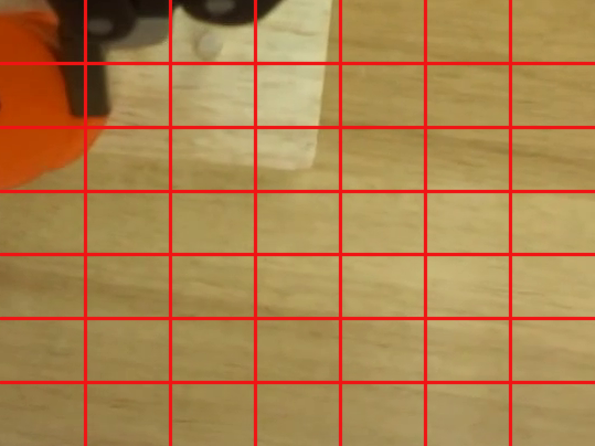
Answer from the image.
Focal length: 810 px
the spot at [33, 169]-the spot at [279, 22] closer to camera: spot at [33, 169]
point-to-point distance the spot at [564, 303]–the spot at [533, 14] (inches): 2.8
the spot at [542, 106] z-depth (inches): 8.2
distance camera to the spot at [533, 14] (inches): 8.0
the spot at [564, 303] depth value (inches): 8.7
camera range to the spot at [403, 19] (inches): 7.9
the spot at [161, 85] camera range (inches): 7.7
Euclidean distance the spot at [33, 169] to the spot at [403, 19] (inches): 3.8
